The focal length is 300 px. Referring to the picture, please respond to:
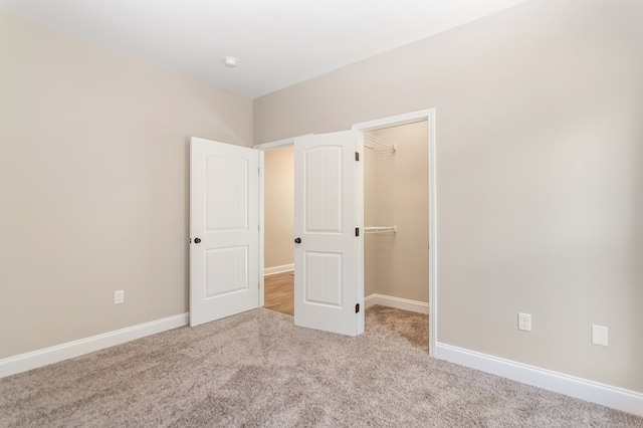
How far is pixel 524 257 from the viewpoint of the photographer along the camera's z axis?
2166 mm

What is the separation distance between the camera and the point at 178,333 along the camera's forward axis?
3.11 metres

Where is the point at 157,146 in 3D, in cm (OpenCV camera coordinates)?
(-171, -71, 316)

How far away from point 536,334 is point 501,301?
0.92ft

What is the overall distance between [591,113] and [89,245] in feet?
13.0

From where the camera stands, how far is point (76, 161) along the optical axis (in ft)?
8.64

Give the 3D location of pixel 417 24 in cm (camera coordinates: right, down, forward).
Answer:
(78, -153, 246)

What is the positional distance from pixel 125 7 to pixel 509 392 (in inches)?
152

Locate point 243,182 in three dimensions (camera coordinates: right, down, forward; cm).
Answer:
(-96, -39, 376)

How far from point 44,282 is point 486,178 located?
3.60m

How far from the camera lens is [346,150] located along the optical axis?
3.02 meters

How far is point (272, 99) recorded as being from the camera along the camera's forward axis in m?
3.85

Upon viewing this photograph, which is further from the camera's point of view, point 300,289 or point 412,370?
point 300,289

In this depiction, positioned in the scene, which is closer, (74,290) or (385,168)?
(74,290)

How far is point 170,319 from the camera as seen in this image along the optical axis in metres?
3.23

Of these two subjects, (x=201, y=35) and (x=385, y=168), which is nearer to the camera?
(x=201, y=35)

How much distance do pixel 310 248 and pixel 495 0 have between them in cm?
256

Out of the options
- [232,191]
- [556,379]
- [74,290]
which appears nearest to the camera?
[556,379]

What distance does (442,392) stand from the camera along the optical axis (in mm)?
2041

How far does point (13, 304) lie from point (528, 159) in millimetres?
3965

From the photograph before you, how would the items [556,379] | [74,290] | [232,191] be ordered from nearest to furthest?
[556,379]
[74,290]
[232,191]

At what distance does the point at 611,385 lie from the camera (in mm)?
1887

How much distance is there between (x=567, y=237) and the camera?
202cm
